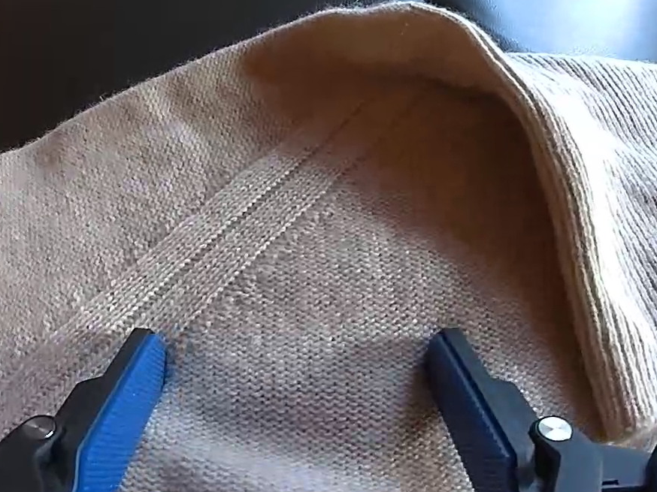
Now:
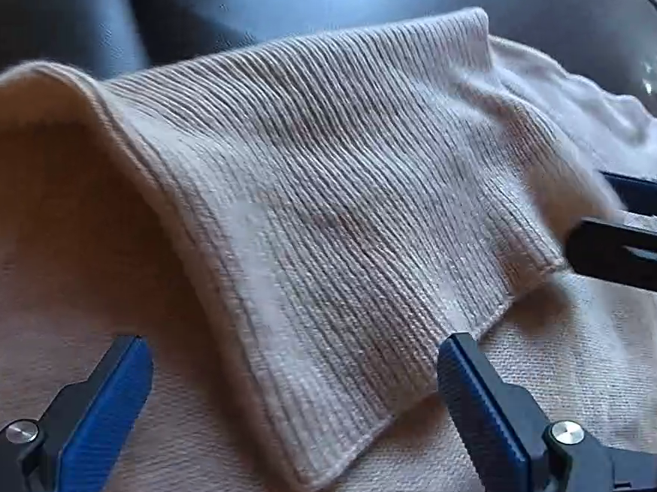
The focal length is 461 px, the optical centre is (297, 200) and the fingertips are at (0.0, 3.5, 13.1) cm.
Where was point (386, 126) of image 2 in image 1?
out of view
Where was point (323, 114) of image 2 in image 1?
[629, 117]
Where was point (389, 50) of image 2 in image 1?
out of view
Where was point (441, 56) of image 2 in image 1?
out of view
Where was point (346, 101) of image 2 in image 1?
[643, 112]
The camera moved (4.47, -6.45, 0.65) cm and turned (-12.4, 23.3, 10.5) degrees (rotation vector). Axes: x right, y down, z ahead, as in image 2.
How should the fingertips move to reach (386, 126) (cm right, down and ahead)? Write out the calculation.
In image 1: out of view, so can't triangulate
Depth ≈ 18.9 cm
Right of the camera = (x - centre x) × depth / focal length = (386 - 297) × 18.9 / 461 = 3.6 cm
Down from the camera = (y - centre y) × depth / focal length = (126 - 200) × 18.9 / 461 = -3.0 cm
From the fingertips = (right, down, depth) - fingertips = (3.6, -3.0, 18.9) - (0.0, 3.5, 13.1) = (3.6, -6.5, 5.8) cm
Between the fingers? no
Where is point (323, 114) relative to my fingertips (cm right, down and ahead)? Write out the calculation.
In image 1: (629, 117)
Lens distortion: too large to triangulate
Depth ≈ 18.2 cm
Right of the camera = (x - centre x) × depth / focal length = (323 - 297) × 18.2 / 461 = 1.0 cm
Down from the camera = (y - centre y) × depth / focal length = (114 - 200) × 18.2 / 461 = -3.4 cm
From the fingertips = (right, down, depth) - fingertips = (1.0, -3.4, 18.2) - (0.0, 3.5, 13.1) = (1.0, -6.9, 5.1) cm
Between the fingers? no
